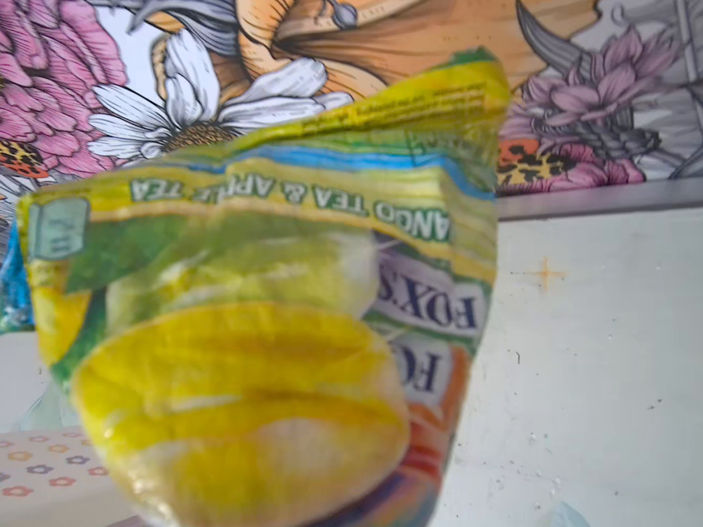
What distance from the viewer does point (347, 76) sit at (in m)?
0.277

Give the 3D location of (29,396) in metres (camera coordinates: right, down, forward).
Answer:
(-0.533, 0.204, 0.534)

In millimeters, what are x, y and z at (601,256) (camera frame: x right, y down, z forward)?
(214, -4, 340)

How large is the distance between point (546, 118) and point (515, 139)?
26 millimetres

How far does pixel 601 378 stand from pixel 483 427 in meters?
0.098

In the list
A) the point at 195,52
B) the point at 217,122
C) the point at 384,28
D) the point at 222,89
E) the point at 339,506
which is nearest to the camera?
the point at 339,506

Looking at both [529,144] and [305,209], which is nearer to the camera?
[305,209]

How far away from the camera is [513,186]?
391 millimetres

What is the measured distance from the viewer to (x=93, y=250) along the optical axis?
0.064 meters

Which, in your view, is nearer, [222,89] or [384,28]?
[384,28]

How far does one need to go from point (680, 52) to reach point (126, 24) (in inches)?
13.97

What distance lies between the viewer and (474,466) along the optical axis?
1.019ft

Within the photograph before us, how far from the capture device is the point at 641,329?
1.023 ft

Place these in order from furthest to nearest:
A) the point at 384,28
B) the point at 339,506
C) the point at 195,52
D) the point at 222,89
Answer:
the point at 222,89
the point at 195,52
the point at 384,28
the point at 339,506

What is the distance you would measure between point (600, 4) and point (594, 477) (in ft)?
0.972

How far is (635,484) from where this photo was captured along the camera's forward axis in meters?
0.278

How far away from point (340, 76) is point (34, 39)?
231 millimetres

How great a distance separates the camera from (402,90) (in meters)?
0.091

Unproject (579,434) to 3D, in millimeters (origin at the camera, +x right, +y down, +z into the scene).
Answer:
(179, 128, 298)

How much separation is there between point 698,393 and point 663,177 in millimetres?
179

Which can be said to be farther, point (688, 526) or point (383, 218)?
point (688, 526)

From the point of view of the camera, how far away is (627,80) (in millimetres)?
272

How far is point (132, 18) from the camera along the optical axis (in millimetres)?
245
